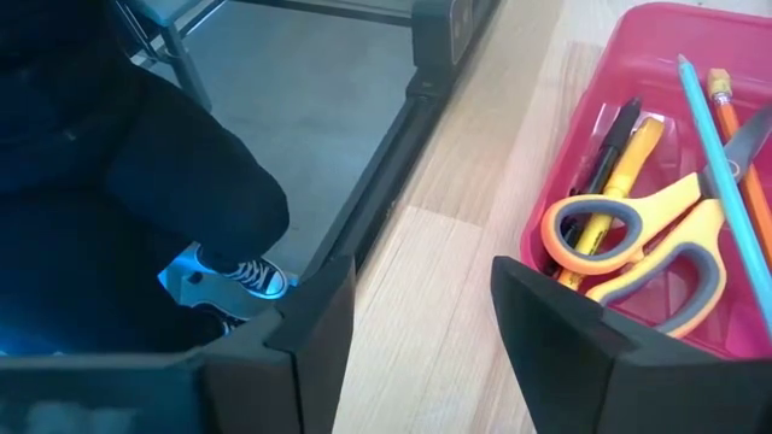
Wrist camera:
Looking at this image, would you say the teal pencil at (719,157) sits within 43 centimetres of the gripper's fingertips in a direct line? yes
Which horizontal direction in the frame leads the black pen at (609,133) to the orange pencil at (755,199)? right
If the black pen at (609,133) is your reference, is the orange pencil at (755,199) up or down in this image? down
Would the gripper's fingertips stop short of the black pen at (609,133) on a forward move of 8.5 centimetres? yes
